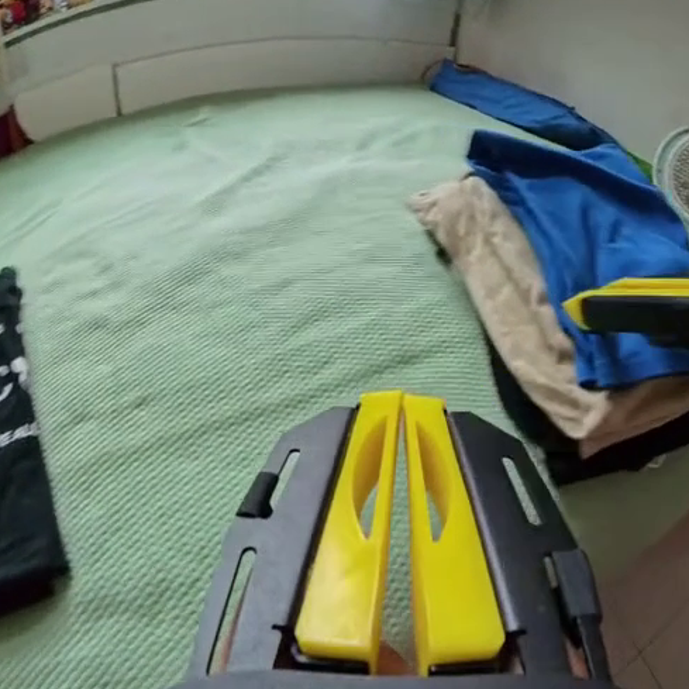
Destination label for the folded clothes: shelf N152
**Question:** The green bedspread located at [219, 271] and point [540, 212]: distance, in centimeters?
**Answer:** 37.1

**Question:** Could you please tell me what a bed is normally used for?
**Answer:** A bed is normally used for sleeping or resting.

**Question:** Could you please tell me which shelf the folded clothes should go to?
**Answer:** Shelf N152

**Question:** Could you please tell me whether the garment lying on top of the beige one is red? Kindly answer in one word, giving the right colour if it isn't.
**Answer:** Blue

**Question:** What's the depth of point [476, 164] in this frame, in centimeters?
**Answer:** 39.9

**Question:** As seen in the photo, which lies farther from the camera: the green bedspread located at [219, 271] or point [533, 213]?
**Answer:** green bedspread located at [219, 271]

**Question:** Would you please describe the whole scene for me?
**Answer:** The photo looks down over a bed with a light green textured cover, with a stack of folded clothes on the right and a dark item with white lettering at the left edge. A gripper with yellow and black jaws is at the bottom, and part of another yellow and black tool reaches in from the right. Pale walls or panels are visible in the background.

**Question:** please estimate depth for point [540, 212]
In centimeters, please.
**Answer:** 34.1

